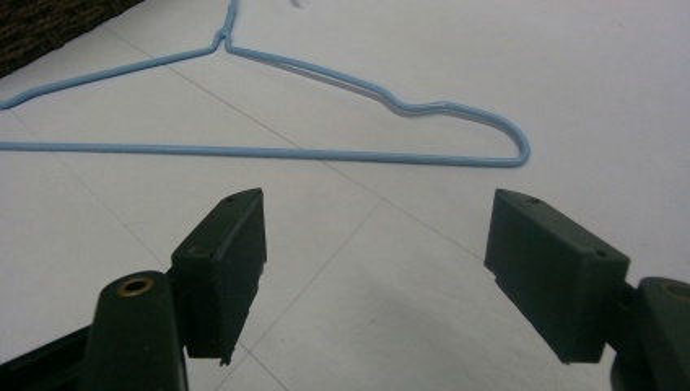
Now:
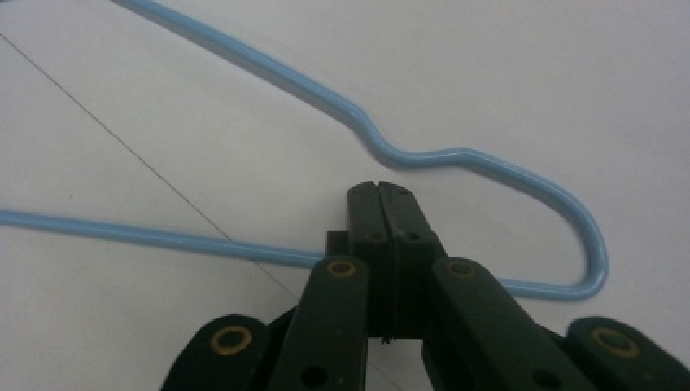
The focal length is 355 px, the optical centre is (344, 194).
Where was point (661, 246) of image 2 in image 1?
[559, 139]
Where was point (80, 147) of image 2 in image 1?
[227, 118]
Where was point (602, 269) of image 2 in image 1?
[526, 147]
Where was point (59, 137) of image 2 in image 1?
[215, 115]
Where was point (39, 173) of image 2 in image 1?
[204, 131]
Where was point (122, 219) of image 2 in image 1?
[252, 147]
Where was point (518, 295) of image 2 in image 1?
[482, 166]
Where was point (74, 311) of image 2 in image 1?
[225, 191]
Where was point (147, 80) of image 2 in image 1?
[264, 88]
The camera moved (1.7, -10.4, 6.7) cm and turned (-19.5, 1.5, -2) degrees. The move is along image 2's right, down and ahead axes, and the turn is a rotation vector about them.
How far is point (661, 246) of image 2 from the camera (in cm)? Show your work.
Same point in image 1: (559, 139)
Lens distortion: small
With the camera's turn undone = (559, 139) rotated by (19.5, -1.5, 2) degrees = (575, 14)
Disparity in y = 14 - 246 = -232 px
Pixels from centre = 14 - 194 = -180 px
Depth = (focal length * move down - pixels from centre * move ahead) / disparity = (355 * (-10.4) - (-180) * 6.7) / (-232) = (-3692 - (-1206)) / (-232) = -2486 / (-232) = 10.7 cm
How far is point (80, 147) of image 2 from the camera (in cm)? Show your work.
Same point in image 1: (227, 118)
Lens distortion: small
With the camera's turn undone = (227, 118) rotated by (19.5, -1.5, 2) degrees = (203, -31)
Disparity in y = -31 - 147 = -178 px
Pixels from centre = -31 - 194 = -225 px
Depth = (focal length * move down - pixels from centre * move ahead) / disparity = (355 * (-10.4) - (-225) * 6.7) / (-178) = (-3692 - (-1507.5)) / (-178) = -2184.5 / (-178) = 12.3 cm
